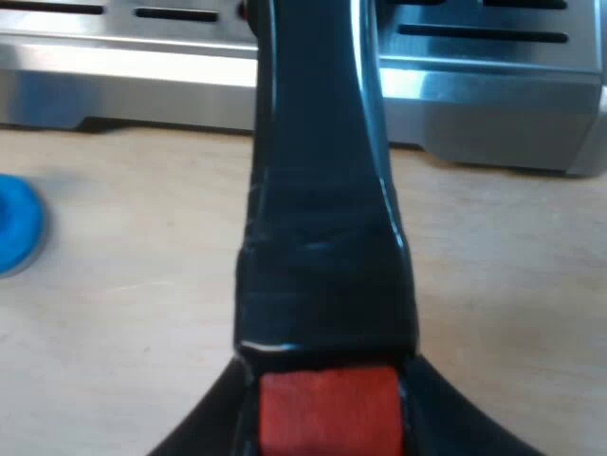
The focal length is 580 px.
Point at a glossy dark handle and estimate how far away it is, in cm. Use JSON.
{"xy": [322, 190], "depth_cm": 8.8}
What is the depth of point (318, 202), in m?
0.09
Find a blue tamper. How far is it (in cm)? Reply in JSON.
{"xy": [14, 223], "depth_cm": 26.3}
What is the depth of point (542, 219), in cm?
26.9
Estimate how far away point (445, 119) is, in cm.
23.7
